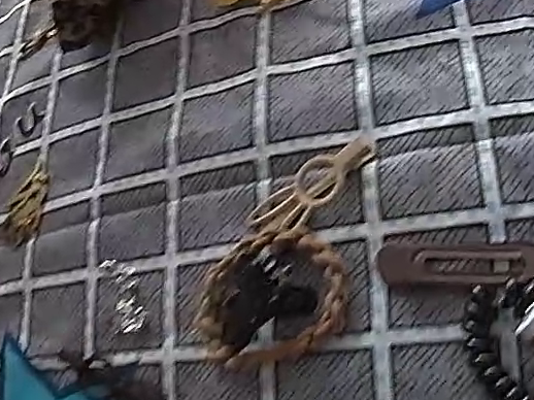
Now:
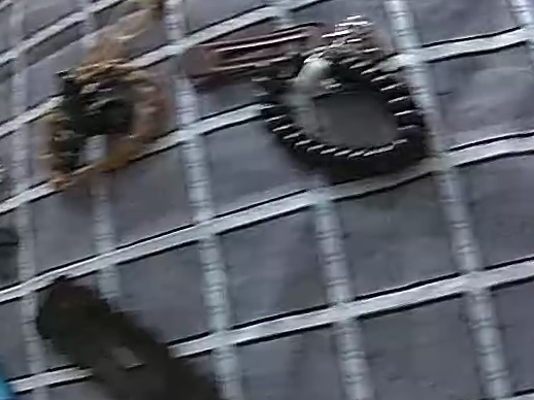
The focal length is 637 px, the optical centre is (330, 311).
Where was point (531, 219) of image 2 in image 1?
out of view
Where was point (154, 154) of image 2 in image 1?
[334, 352]
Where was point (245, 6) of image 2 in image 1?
[455, 202]
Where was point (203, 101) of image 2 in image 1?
[395, 305]
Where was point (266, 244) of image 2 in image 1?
out of view
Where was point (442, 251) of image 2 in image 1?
out of view
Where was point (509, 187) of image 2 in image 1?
out of view
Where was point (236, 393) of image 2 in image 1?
out of view
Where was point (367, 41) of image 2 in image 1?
out of view
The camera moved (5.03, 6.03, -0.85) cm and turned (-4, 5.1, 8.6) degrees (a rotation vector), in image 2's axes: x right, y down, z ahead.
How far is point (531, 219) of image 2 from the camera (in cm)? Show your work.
Match in image 1: out of view, so can't triangulate
Depth by eye ≈ 19.0 cm
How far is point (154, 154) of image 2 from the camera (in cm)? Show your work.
Match in image 1: (334, 352)
Lens distortion: too large to triangulate
Depth by eye ≈ 23.2 cm
